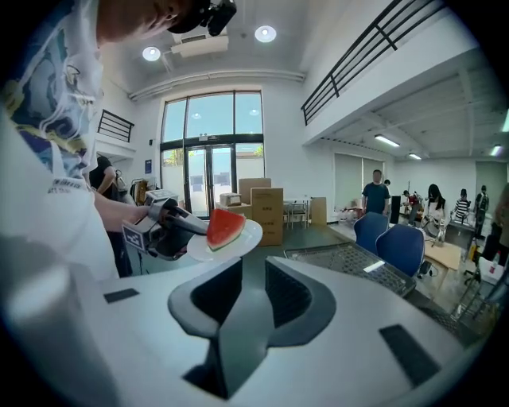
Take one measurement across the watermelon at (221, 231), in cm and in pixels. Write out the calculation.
True size ≈ 5.9 cm
Edge pixels: (208, 227), (238, 236)
Size in the image = √((238 − 208)² + (236 − 227)²) = 31 px
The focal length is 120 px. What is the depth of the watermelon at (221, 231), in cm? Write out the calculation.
Distance from the camera = focal length × true size ÷ size in the image = 120 × 5.9 ÷ 31 = 22.8 cm
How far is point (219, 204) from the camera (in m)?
2.288
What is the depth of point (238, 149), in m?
3.697
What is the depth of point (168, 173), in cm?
360.3
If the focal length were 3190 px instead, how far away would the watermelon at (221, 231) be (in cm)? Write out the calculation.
Distance from the camera = focal length × true size ÷ size in the image = 3190 × 5.9 ÷ 31 = 607.1 cm
